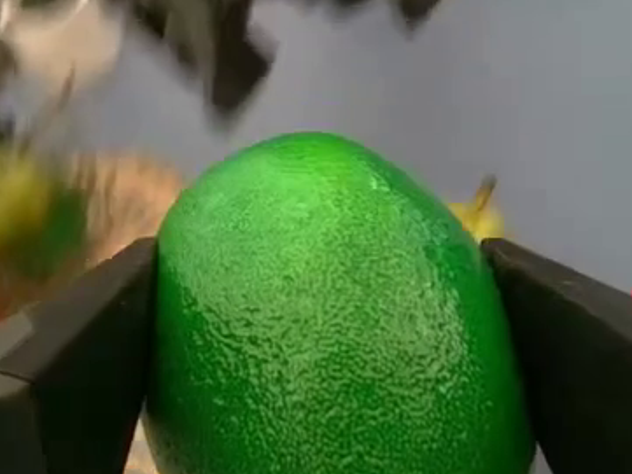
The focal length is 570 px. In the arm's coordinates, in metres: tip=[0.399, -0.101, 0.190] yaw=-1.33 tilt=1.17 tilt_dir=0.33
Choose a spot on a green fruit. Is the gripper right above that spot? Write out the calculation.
Green fruit: pixel (333, 378)
Spot straight below the gripper: (323, 271)
Offset right in the image ≈ 0.002 m
Offset up in the image ≈ -0.031 m
Image right, in the arm's axes = (cos(yaw), sin(yaw)) = (cos(-1.33), sin(-1.33)) = (0.238, -0.971)
Image up, in the arm's axes = (-sin(yaw), cos(yaw)) = (0.971, 0.238)
Move = offset right · image right + offset up · image up = 0.002 · (0.238, -0.971) + (-0.031) · (0.971, 0.238) = (-0.030, -0.009) m
New position = tip + move = (0.399, -0.101) + (-0.030, -0.009) = (0.369, -0.110) m
Distance to move = √((-0.030)² + (-0.009)²) = 0.031 m
Lined up (within 0.02 m)? 0.031 ≥ 0.02, so no
